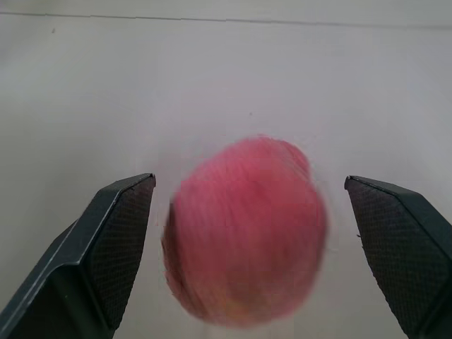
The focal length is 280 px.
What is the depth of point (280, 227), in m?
0.078
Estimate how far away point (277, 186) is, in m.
0.083
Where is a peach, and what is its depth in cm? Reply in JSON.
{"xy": [248, 229], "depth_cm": 7.6}
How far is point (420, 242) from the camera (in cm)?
6.2
